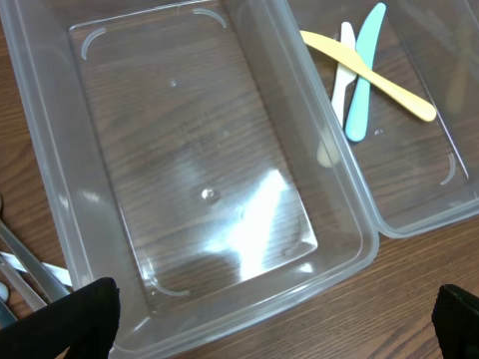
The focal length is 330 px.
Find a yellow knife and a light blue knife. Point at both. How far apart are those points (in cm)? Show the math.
Yellow knife: at (335, 50), depth: about 34.6 cm
Light blue knife: at (369, 33), depth: about 36.4 cm
Offset in the image plane: about 4.9 cm
Depth offset = 36.4 - 34.6 = 1.8 cm
Straight-line distance = sqrt(offset in the image plane^2 + depth offset^2) = sqrt(4.9^2 + 1.8^2) = 5.2 cm
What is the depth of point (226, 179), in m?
0.310
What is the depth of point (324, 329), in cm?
29.5
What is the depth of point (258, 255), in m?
0.299
